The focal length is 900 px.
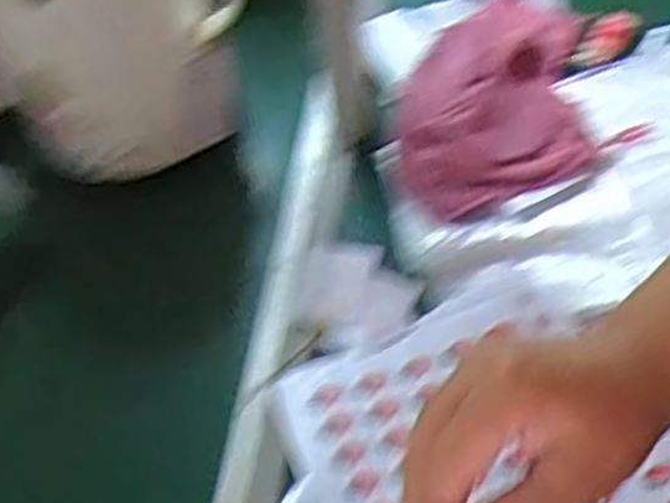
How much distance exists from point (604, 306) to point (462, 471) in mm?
331

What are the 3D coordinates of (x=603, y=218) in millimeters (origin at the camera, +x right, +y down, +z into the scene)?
(204, -25, 675)

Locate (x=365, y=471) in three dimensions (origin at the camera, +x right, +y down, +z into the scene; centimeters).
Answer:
(2.0, 13.9, 56.2)

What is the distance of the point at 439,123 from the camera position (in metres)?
0.715

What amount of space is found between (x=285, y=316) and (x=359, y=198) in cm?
12.2

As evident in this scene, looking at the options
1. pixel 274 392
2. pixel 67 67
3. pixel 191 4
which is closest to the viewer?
pixel 274 392

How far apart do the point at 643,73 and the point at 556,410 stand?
51.1cm

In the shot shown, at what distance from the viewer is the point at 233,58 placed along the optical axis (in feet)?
2.362

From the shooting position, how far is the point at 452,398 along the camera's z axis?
34.8 cm

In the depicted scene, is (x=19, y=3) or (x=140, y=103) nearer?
(x=19, y=3)

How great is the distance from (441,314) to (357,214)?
0.111 meters

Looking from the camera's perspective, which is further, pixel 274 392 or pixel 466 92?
pixel 466 92

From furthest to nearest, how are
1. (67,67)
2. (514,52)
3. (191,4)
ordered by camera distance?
(191,4), (514,52), (67,67)

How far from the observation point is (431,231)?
0.679 meters

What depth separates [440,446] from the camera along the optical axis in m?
0.341

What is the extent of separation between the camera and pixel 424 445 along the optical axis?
347 mm

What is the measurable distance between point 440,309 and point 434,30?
31.2cm

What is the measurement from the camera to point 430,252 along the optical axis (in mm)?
670

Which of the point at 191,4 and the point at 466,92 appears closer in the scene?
the point at 466,92

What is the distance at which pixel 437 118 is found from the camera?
716 millimetres

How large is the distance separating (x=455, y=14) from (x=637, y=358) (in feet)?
1.814

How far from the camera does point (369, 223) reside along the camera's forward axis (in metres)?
0.691

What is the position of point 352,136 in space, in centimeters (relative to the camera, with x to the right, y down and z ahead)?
(1.5, -9.4, 76.1)
